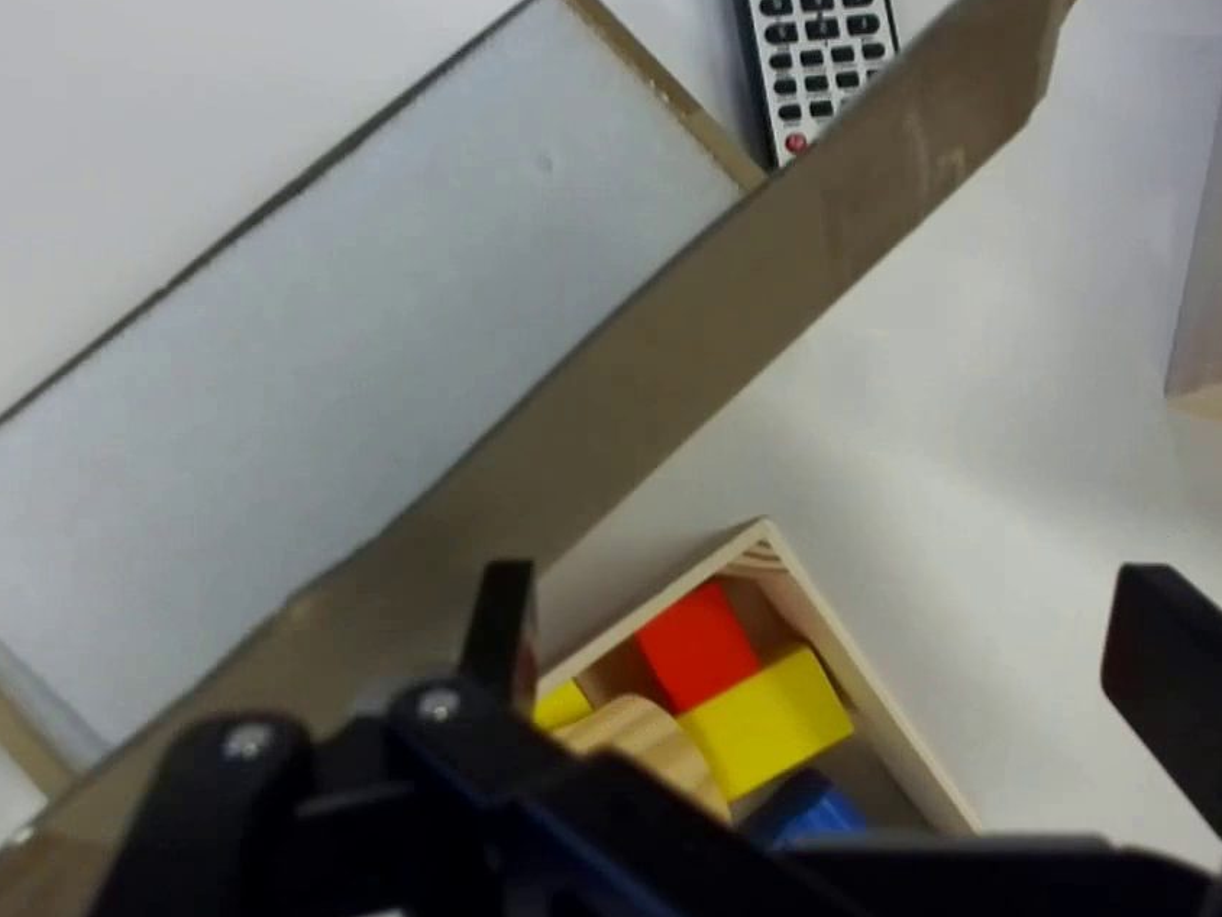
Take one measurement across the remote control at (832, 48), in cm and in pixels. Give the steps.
Physical span ≈ 5.1 cm
Endpoints: (747, 63), (895, 37)
Apparent span = √((895 - 747)² + (63 - 37)²) = 150 px
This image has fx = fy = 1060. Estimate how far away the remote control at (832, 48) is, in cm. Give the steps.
Distance = focal length · physical span / apparent span = 1060 · 5.1 / 150 = 36.0 cm
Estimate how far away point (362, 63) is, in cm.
35.6
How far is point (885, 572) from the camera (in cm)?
35.4
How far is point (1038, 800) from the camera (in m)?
0.348
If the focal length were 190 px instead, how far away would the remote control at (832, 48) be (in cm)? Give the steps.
Distance = focal length · physical span / apparent span = 190 · 5.1 / 150 = 6.5 cm
